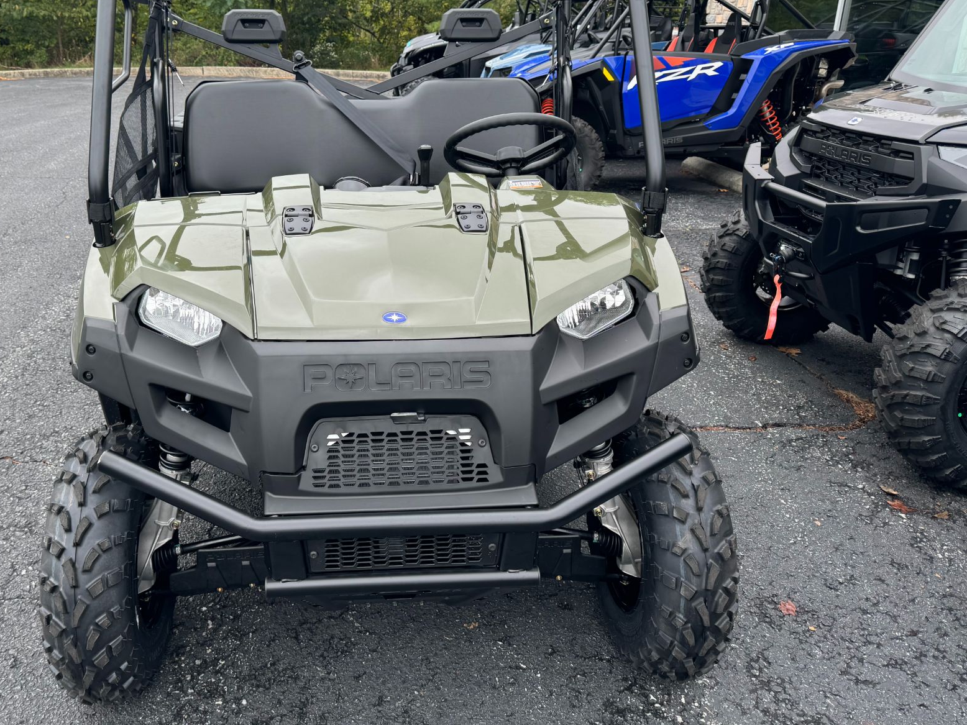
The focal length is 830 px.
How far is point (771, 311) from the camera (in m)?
3.377
